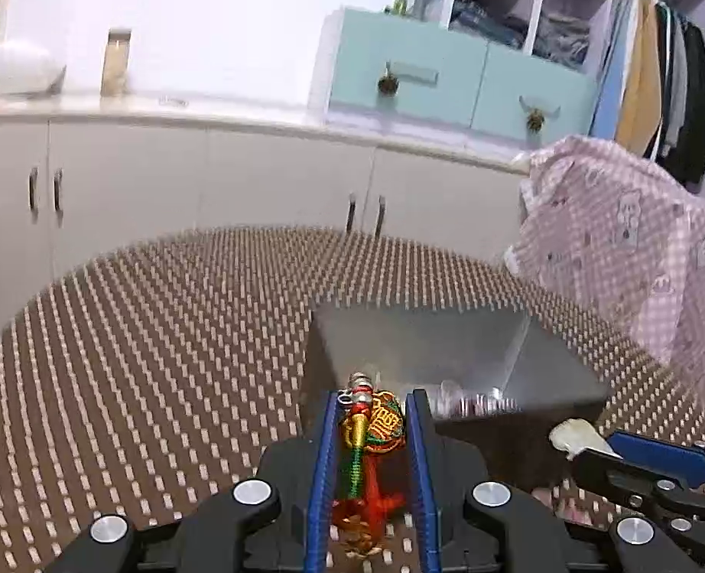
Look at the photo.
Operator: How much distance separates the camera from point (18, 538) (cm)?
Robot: approx. 14.4cm
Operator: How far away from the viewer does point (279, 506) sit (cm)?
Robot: approx. 7.5cm
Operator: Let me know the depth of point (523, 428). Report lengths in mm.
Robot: approx. 198mm
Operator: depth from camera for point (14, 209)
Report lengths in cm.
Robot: approx. 89.8cm
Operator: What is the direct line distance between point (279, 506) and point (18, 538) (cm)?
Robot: approx. 16.6cm
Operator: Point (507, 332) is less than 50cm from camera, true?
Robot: yes
